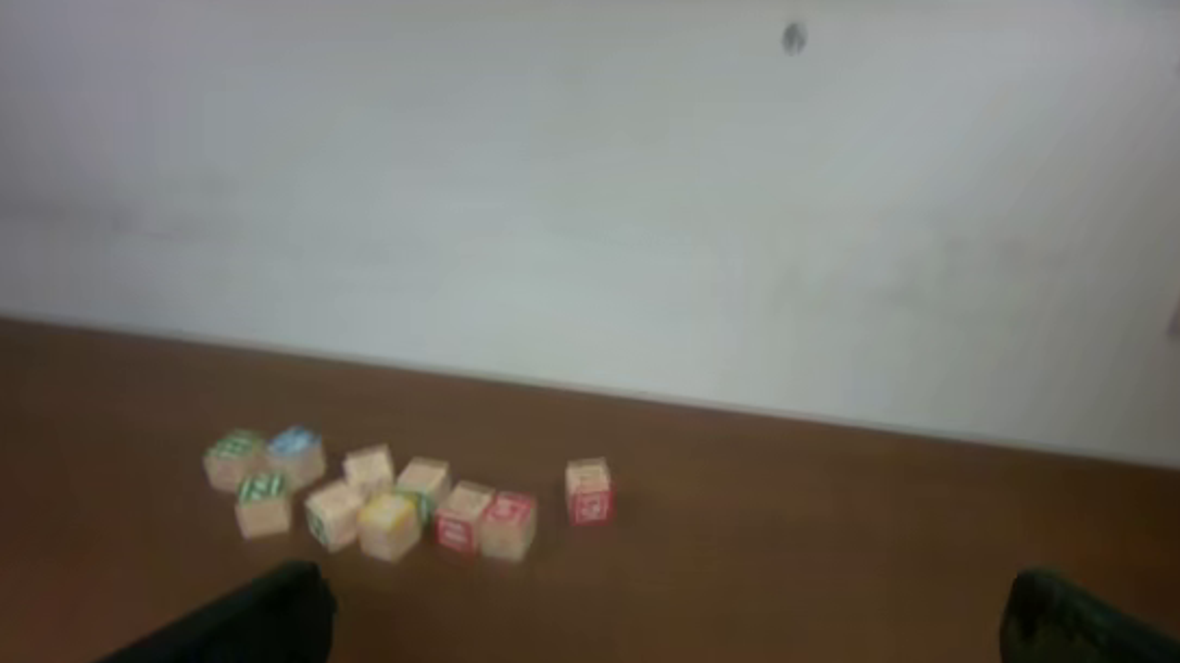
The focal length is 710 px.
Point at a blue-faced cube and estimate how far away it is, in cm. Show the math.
Position in the image: (261, 505)
Edges: (257, 474), (268, 534)
Size in pixels = √((268 − 257)² + (534 − 474)²) = 61 px
Physical size ≈ 4.3 cm
Distance = focal length × physical size / size in pixels = 710 × 4.3 / 61 = 50.0 cm
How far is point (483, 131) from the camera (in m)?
0.599
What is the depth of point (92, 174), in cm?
67.8
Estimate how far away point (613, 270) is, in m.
0.637
